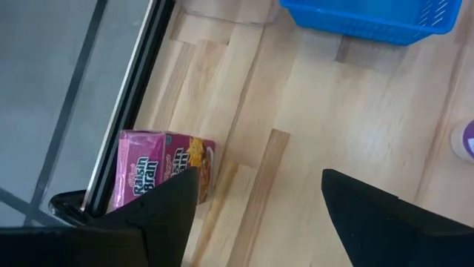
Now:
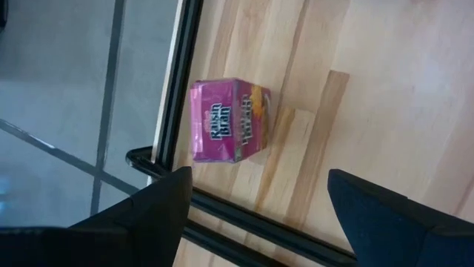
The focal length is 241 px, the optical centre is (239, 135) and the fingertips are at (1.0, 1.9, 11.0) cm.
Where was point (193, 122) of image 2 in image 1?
[118, 175]
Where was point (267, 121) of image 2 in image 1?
[209, 173]
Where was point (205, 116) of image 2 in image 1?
[130, 169]
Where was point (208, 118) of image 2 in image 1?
[133, 171]
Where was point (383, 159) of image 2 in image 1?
[320, 219]
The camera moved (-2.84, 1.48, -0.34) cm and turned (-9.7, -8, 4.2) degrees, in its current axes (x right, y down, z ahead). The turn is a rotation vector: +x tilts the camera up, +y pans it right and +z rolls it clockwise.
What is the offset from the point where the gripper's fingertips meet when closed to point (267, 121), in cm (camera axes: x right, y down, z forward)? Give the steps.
In image 1: (209, 173)
Lens distortion: small
With the camera's turn undone = (209, 173) rotated by (9.7, 8, -4.2) degrees = (244, 133)
Shift in x = 244 − 267 = -23 px
Pixels from centre = 244 − 239 = 5 px
Depth = (focal length × move right − pixels from centre × move ahead) / shift = (241 × (-2.84) − 5 × (-0.34)) / (-23) = (-684.44 − (-1.7)) / (-23) = -682.74 / (-23) = 29.7 cm
Right of the camera = (x − centre x) × depth / focal length = (267 − 239) × 29.7 / 241 = 3.5 cm
Down from the camera = (y − centre y) × depth / focal length = (121 − 135) × 29.7 / 241 = -1.7 cm
From the fingertips = (right, down, depth) − fingertips = (3.5, -1.7, 29.7) − (1.0, 1.9, 11.0) = (2.5, -3.6, 18.7) cm
Would closing now pinch that exact spot? no
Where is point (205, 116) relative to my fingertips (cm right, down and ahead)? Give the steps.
In image 1: (130, 169)
Lens distortion: small
With the camera's turn undone = (130, 169) rotated by (9.7, 8, -4.2) degrees = (170, 133)
Shift in x = 170 − 205 = -35 px
Pixels from centre = 170 − 239 = -69 px
Depth = (focal length × move right − pixels from centre × move ahead) / shift = (241 × (-2.84) − (-69) × (-0.34)) / (-35) = (-684.44 − 23.46) / (-35) = -707.9 / (-35) = 20.2 cm
Right of the camera = (x − centre x) × depth / focal length = (205 − 239) × 20.2 / 241 = -2.8 cm
Down from the camera = (y − centre y) × depth / focal length = (116 − 135) × 20.2 / 241 = -1.6 cm
From the fingertips = (right, down, depth) − fingertips = (-2.8, -1.6, 20.2) − (1.0, 1.9, 11.0) = (-3.8, -3.5, 9.2) cm
Would closing now pinch that exact spot? no
